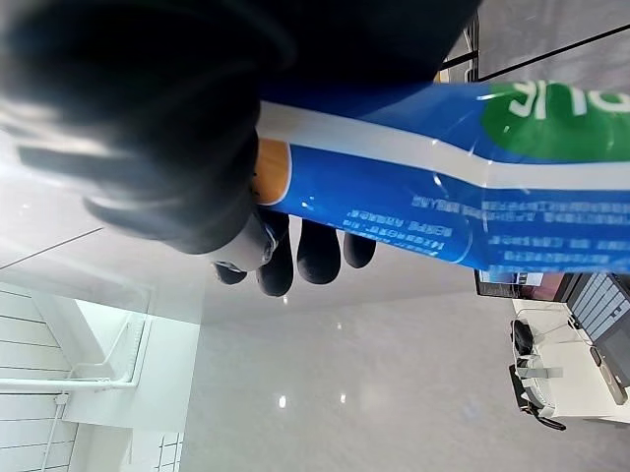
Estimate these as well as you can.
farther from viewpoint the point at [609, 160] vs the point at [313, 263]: The point at [313, 263]
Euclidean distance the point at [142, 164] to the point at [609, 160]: 9.5cm
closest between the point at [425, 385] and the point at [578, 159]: The point at [578, 159]
